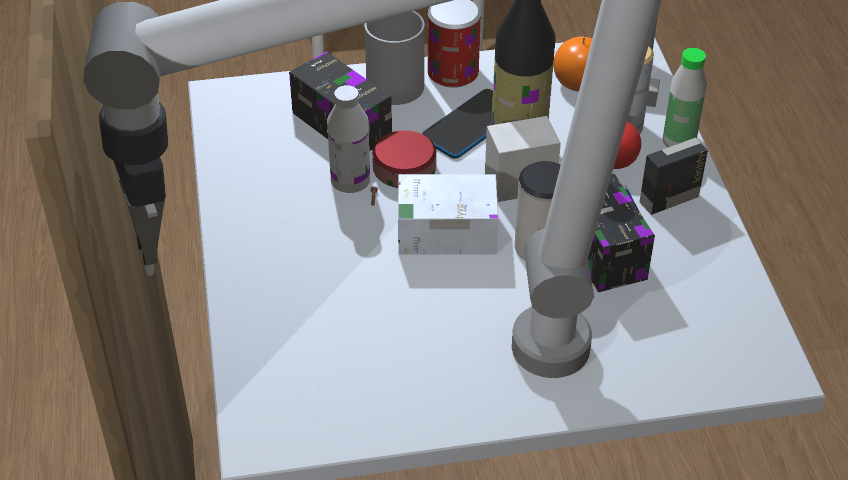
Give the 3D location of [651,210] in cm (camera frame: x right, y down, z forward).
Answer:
(29.4, -3.8, 181.0)

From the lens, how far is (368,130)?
1801 millimetres

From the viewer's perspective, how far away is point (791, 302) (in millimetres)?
2849

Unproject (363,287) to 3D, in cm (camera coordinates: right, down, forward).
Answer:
(-7.4, 5.8, 172.5)

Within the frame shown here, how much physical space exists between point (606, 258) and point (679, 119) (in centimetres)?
28.9

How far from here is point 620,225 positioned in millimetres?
1691

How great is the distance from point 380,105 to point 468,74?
181 mm

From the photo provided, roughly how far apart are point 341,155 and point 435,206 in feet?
0.498

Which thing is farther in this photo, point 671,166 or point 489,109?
point 489,109

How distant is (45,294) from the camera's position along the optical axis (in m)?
2.860

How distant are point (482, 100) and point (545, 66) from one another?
20.3 centimetres

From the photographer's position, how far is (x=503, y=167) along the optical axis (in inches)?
70.49

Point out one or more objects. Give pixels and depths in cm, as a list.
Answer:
- mug [396, 58]: 191.5 cm
- box [673, 176]: 178.4 cm

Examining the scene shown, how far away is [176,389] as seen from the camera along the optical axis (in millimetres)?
2315

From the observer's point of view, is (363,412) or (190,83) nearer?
(363,412)

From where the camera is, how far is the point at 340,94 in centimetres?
175.7

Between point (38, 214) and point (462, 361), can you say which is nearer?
point (462, 361)

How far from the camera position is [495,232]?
173.8cm
